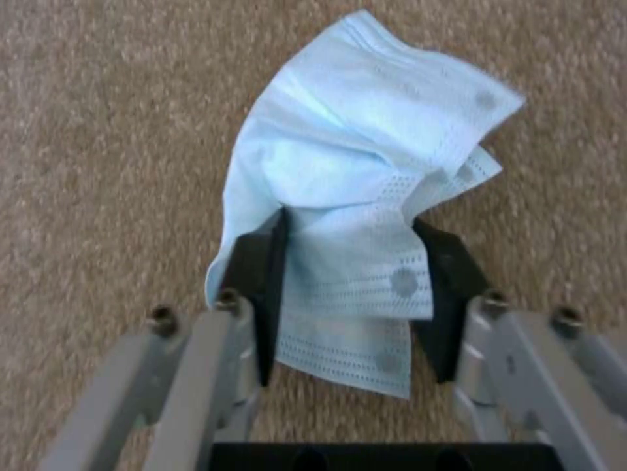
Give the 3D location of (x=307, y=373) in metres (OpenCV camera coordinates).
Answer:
(-0.002, 0.042, 0.128)

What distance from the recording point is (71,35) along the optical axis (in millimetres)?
173

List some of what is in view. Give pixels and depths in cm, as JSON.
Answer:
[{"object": "mask", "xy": [352, 197], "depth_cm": 11.9}]

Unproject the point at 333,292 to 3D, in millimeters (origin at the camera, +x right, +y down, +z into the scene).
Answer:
(7, 16, 120)

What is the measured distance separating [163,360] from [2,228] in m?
0.142

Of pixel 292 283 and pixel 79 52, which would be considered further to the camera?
pixel 79 52

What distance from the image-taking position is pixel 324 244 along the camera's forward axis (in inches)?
4.86

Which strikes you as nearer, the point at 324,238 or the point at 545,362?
the point at 545,362

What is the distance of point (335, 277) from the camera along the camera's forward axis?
0.395 ft

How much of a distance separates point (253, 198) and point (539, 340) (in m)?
0.105

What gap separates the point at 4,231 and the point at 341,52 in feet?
0.577

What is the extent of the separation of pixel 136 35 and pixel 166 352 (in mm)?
155

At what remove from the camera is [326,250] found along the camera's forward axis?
0.123 meters

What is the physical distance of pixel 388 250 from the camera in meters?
0.106

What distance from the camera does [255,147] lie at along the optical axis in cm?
13.7

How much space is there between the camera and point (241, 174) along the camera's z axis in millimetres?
138

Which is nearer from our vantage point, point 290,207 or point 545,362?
point 545,362

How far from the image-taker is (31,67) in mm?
169
